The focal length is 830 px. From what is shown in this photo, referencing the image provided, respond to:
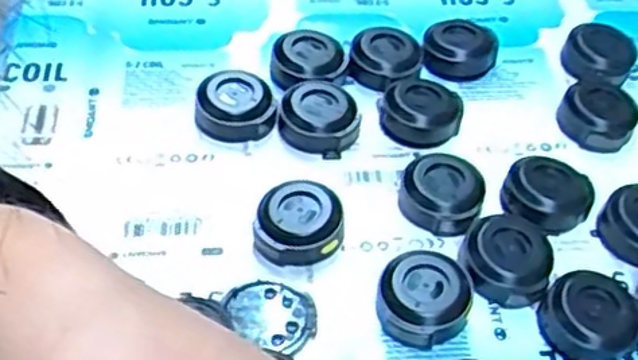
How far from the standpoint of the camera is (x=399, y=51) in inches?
13.42

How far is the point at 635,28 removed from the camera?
37.6cm

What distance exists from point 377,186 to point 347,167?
13 millimetres

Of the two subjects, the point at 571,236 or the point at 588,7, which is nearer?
the point at 571,236

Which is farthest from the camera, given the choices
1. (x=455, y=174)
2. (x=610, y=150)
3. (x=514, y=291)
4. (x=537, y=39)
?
(x=537, y=39)

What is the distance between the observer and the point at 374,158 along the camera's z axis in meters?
0.313

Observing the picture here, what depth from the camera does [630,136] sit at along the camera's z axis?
0.323m

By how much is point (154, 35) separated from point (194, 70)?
3.0 centimetres

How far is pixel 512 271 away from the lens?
0.265 meters

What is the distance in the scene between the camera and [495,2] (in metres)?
0.390

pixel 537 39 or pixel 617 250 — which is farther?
pixel 537 39

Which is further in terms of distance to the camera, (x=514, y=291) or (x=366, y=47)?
(x=366, y=47)

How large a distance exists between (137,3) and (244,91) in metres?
0.090

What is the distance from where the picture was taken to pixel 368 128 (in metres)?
0.321

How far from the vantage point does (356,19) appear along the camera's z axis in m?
0.373

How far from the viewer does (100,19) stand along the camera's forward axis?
0.361 metres

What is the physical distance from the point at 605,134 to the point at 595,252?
0.057 m

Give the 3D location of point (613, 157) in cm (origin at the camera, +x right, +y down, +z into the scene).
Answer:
(11.6, -0.9, 32.2)

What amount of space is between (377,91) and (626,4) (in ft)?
0.464

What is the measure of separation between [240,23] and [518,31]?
125mm

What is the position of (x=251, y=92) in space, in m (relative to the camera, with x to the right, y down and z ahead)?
(-0.026, -0.034, 0.318)

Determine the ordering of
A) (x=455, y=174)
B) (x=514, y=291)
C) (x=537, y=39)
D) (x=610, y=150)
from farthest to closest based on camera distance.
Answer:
(x=537, y=39) → (x=610, y=150) → (x=455, y=174) → (x=514, y=291)

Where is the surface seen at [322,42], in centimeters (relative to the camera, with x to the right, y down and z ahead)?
(0.1, -5.7, 34.1)
